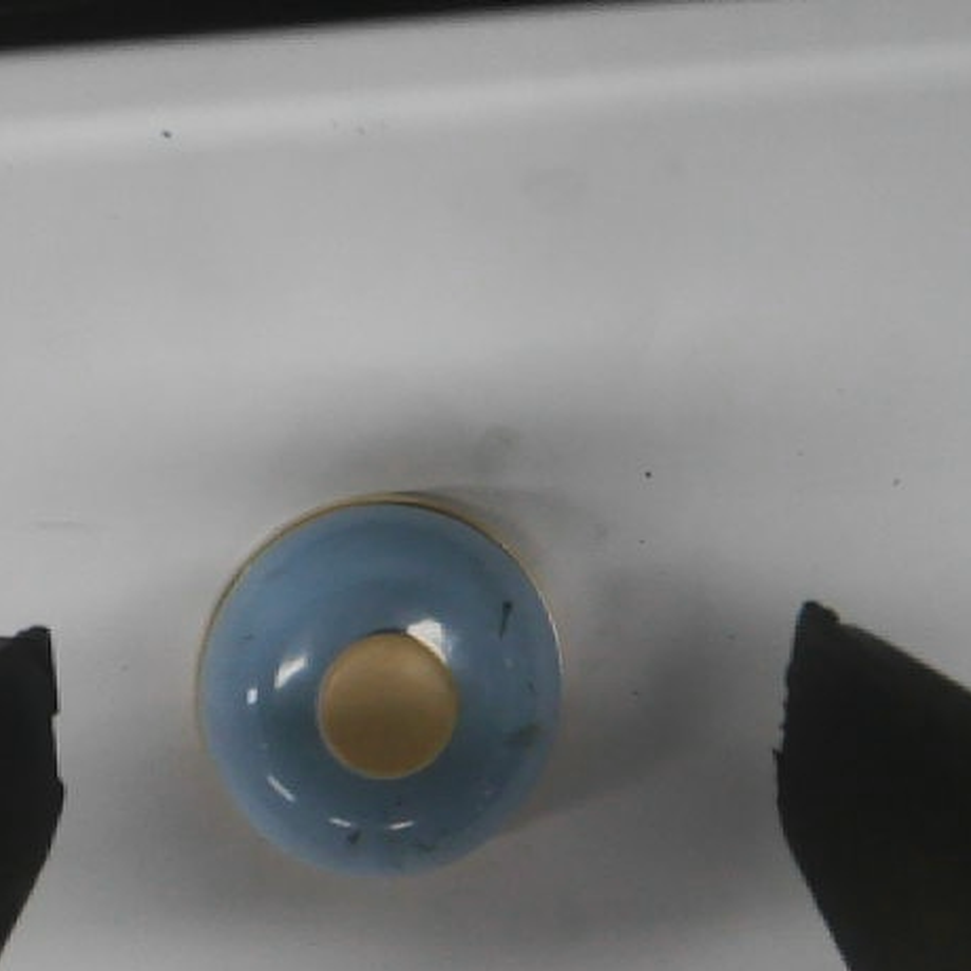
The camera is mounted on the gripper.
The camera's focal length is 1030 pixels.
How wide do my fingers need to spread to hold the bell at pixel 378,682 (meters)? 0.056 meters or so.
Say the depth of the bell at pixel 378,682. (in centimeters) Roughly 15.2 centimeters.
